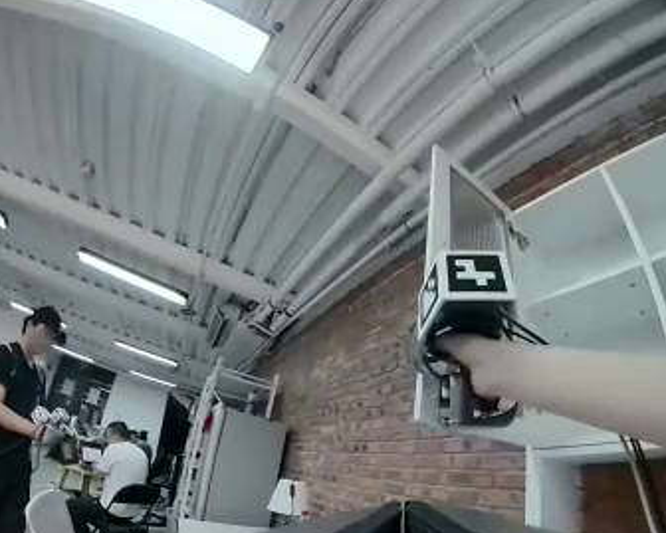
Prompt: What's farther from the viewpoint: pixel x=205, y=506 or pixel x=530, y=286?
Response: Pixel x=205, y=506.

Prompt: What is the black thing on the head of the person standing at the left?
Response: A cap

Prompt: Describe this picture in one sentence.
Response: In a tilted, wide-angle view of an indoor workspace, an arm reaches in from the right with a hand-held device by an open cabinet, while people stand and sit in the background.

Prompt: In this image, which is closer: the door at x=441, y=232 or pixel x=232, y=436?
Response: The door at x=441, y=232.

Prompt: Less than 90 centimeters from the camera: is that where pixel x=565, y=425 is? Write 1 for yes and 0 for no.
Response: 1

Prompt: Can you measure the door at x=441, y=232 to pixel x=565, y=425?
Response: 41.7 centimeters.

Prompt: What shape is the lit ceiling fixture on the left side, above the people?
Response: It is a long, thin rectangle.

